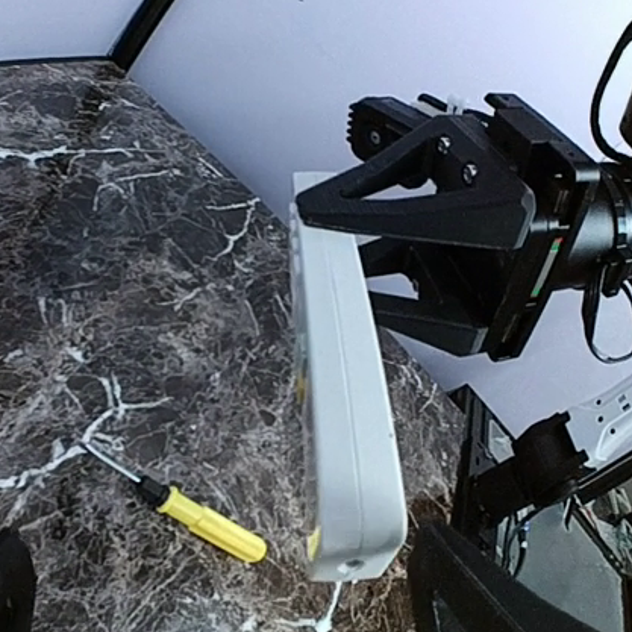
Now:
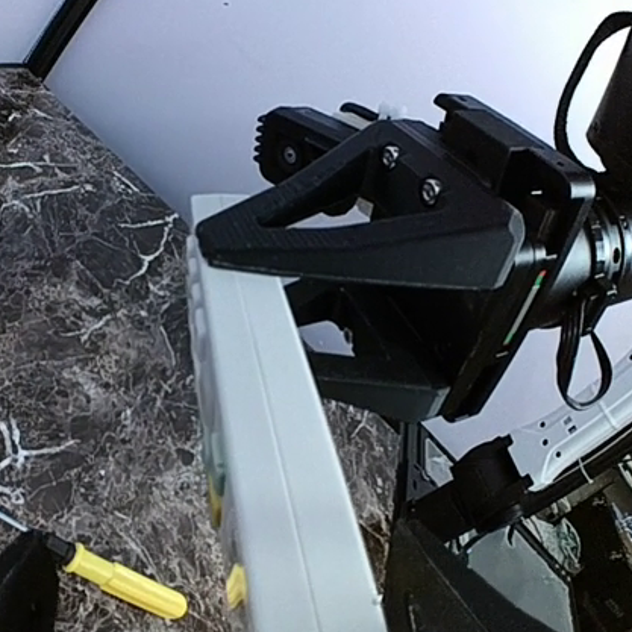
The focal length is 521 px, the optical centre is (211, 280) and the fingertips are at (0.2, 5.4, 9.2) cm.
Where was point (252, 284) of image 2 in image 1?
[333, 240]
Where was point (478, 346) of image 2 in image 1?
[507, 295]
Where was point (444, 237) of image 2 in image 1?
[475, 208]
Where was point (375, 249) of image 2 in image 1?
[423, 216]
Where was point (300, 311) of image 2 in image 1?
[378, 263]
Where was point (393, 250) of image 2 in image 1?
[436, 218]
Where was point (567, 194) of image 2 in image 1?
[573, 178]
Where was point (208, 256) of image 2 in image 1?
[303, 218]
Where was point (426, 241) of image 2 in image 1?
[461, 211]
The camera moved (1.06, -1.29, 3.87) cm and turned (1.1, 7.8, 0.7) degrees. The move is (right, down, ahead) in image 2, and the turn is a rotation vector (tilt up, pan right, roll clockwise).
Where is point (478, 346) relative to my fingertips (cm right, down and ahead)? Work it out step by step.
In image 1: (507, 295)
Lens distortion: too large to triangulate
Depth by eye ≈ 14.0 cm
Right of the camera ≈ 7.9 cm
Down from the camera ≈ 1.9 cm
From the fingertips = (right, down, depth) - fingertips = (7.9, 1.9, 14.0) - (0.2, 5.4, 9.2) = (7.7, -3.5, 4.8) cm
Between the fingers? no
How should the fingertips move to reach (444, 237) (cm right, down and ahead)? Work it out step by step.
In image 1: (475, 208)
Lens distortion: too large to triangulate
Depth by eye ≈ 11.7 cm
Right of the camera ≈ 5.6 cm
Down from the camera ≈ -1.1 cm
From the fingertips = (right, down, depth) - fingertips = (5.6, -1.1, 11.7) - (0.2, 5.4, 9.2) = (5.4, -6.5, 2.5) cm
Between the fingers? no
